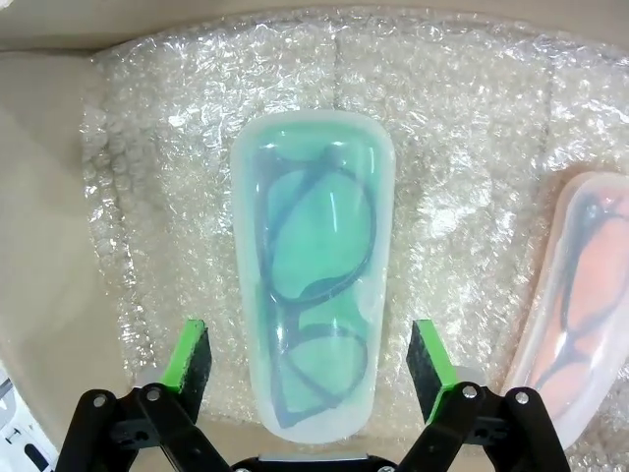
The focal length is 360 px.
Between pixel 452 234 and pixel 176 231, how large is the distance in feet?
0.43

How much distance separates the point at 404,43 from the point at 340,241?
0.264 feet

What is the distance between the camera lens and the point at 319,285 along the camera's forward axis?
0.463 ft

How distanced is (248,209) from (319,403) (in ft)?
0.34

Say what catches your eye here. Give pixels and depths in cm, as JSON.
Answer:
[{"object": "mint green case", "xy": [313, 270], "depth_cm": 13.9}]

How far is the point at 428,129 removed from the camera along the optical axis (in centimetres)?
13.0

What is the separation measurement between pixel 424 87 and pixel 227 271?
0.409 ft

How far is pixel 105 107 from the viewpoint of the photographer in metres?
0.15

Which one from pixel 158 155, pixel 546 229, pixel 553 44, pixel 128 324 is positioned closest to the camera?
pixel 553 44

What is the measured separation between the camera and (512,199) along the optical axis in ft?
0.44

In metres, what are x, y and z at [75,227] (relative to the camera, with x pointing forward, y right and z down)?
(0.151, -0.121, -0.008)

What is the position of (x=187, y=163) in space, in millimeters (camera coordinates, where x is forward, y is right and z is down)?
(155, -59, -37)

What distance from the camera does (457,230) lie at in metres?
0.14

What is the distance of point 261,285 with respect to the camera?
0.14 meters

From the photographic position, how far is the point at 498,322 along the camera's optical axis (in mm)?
156

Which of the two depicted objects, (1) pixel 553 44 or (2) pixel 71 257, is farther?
(2) pixel 71 257

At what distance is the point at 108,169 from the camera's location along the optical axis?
16.1 centimetres

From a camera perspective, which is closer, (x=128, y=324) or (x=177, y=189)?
(x=177, y=189)
